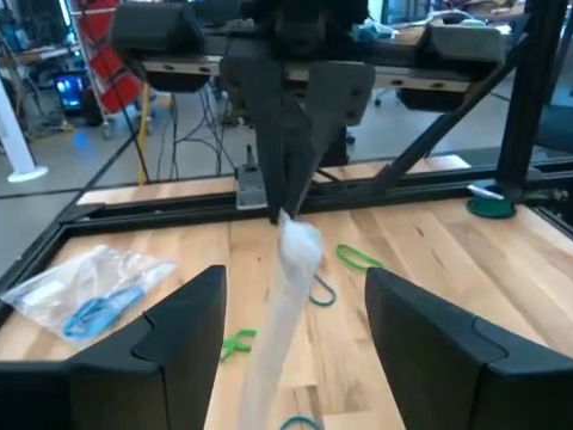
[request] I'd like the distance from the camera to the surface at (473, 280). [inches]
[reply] ~18.3 in
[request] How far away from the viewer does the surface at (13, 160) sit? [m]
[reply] ~2.937 m
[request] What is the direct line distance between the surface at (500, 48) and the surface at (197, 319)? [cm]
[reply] ~18.1 cm
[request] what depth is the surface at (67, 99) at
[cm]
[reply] ~416.5 cm
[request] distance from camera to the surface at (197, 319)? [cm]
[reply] ~7.2 cm
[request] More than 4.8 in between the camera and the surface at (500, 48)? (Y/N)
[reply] Y
